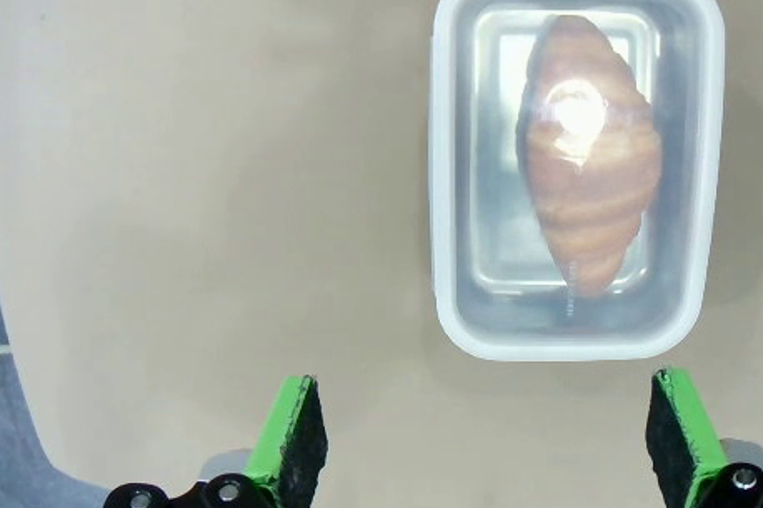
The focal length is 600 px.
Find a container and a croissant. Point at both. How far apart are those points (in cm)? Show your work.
Container: at (508, 305), depth ≈ 35.1 cm
Croissant: at (590, 147), depth ≈ 28.1 cm
Difference across the image ≈ 9.1 cm
Depth difference = 35.1 - 28.1 = 7.0 cm
Straight-line distance = sqrt(difference across the image^2 + depth difference^2) = sqrt(9.1^2 + 7.0^2) = 11.5 cm
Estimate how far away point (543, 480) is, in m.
0.39
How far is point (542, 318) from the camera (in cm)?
34.7
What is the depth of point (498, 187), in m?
0.33
